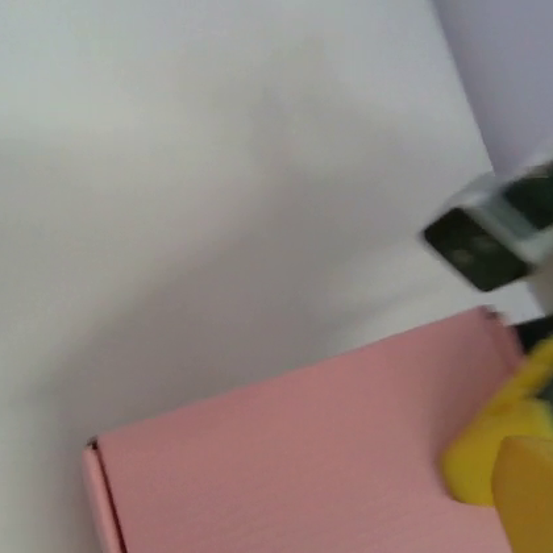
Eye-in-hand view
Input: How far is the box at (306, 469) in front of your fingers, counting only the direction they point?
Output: ~49mm
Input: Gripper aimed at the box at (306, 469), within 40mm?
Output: no
